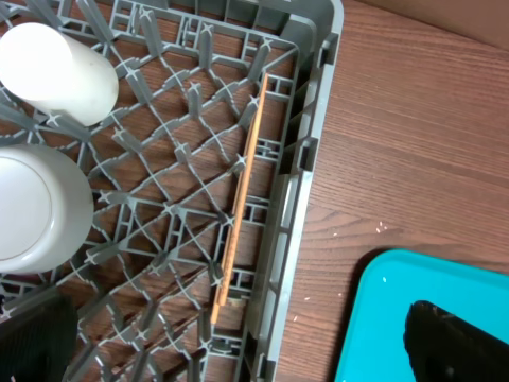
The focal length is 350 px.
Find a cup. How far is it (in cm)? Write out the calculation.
Pixel: (56, 72)
Endpoints: (37, 108), (74, 40)
Apparent size = √((74 - 37)² + (108 - 40)²) = 77 px
Physical size ≈ 6.1 cm
Depth = focal length · physical size / apparent size = 350 · 6.1 / 77 = 27.7 cm
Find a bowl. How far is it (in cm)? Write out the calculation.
Pixel: (9, 207)
Endpoints: (13, 145), (13, 273)
Apparent size = 273 - 145 = 128 px
Physical size ≈ 10.0 cm
Depth = focal length · physical size / apparent size = 350 · 10.0 / 128 = 27.3 cm
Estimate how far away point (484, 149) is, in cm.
42.8
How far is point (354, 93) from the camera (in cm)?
41.0
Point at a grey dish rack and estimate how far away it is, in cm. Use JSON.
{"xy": [315, 106], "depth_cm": 29.9}
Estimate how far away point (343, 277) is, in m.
0.398
